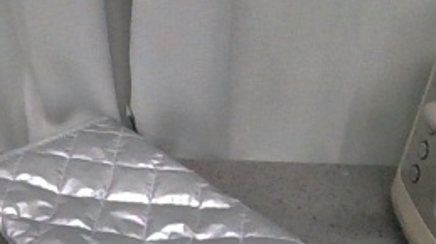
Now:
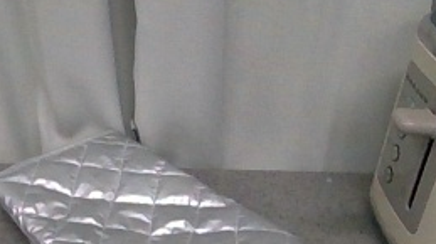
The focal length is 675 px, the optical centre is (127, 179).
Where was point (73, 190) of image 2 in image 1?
[60, 187]
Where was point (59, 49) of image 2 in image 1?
[46, 27]
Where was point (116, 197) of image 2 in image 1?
[108, 195]
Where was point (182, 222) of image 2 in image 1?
[181, 226]
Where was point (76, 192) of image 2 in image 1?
[63, 189]
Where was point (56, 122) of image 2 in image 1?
[44, 107]
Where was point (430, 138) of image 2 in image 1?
out of view
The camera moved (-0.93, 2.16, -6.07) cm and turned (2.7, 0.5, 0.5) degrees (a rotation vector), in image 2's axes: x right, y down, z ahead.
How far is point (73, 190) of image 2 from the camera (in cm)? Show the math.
Match in image 1: (60, 187)
Lens distortion: small
Corrected for the turn = (60, 187) rotated by (-2.7, -0.5, -0.5) degrees = (54, 219)
Parallax in y = 219 − 190 = 29 px
Pixels from centre = 219 − 179 = 40 px
Depth = (focal length × move down − pixels from centre × move ahead) / parallax = (675 × 2.16 − 40 × (-6.07)) / 29 = (1458 − (-242.8)) / 29 = 1700.8 / 29 = 58.6 cm
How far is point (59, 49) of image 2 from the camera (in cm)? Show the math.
Match in image 1: (46, 27)
Lens distortion: small
Corrected for the turn = (46, 27) rotated by (-2.7, -0.5, -0.5) degrees = (40, 61)
Parallax in x = 40 − 59 = -19 px
Pixels from centre = 40 − 127 = -87 px
Depth = (focal length × move right − pixels from centre × move ahead) / parallax = (675 × (-0.93) − (-87) × (-6.07)) / (-19) = (-627.75 − 528.09) / (-19) = -1155.84 / (-19) = 60.8 cm
